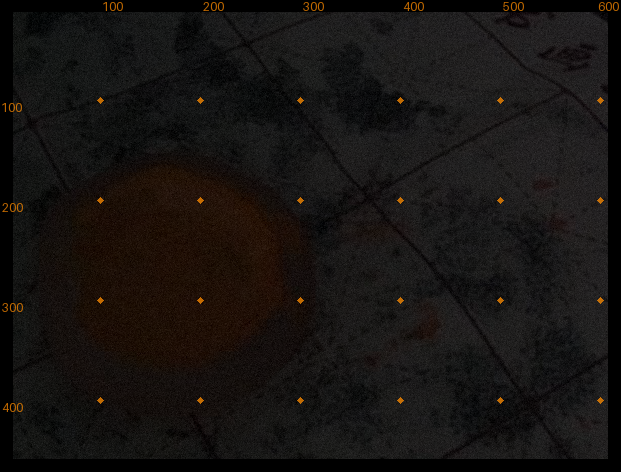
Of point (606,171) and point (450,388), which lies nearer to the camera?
point (450,388)
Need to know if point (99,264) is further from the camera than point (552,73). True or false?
false
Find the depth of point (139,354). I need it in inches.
10.0
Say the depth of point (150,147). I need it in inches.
12.7
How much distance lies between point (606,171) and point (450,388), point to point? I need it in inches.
4.5
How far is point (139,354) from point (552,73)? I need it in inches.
8.3
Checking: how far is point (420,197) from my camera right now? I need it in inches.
12.1
